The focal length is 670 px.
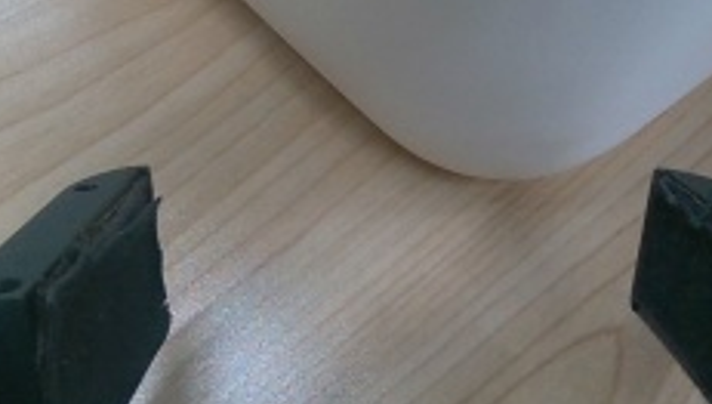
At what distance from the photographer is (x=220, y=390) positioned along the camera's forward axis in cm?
11.6

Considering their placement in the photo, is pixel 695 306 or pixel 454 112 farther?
pixel 454 112

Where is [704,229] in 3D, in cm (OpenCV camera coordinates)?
(4.6, 0.4, 8.8)

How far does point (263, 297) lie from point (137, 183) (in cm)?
3.9

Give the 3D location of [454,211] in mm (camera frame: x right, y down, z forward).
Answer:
(20, 2, 139)

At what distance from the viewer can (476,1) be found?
97 mm

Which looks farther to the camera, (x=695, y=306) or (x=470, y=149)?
(x=470, y=149)

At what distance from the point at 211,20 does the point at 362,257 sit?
2.84 inches

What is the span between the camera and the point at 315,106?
0.494ft

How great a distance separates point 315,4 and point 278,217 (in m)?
0.042

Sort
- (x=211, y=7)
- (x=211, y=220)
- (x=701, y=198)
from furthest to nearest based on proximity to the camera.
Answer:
(x=211, y=7) > (x=211, y=220) > (x=701, y=198)

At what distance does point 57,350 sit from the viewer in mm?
72

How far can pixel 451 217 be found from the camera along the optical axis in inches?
5.43

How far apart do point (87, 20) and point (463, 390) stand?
0.392ft

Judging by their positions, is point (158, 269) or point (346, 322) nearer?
point (158, 269)

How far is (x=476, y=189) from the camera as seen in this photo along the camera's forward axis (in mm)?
142

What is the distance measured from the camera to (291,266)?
12.9 cm

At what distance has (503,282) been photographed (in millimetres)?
131

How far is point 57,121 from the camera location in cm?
14.3

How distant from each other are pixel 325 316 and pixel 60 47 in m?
0.089

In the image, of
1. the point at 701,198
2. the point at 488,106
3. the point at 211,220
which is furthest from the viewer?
the point at 211,220

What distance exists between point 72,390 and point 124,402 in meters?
0.016

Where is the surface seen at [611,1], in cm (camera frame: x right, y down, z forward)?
(3.6, -2.8, 9.3)
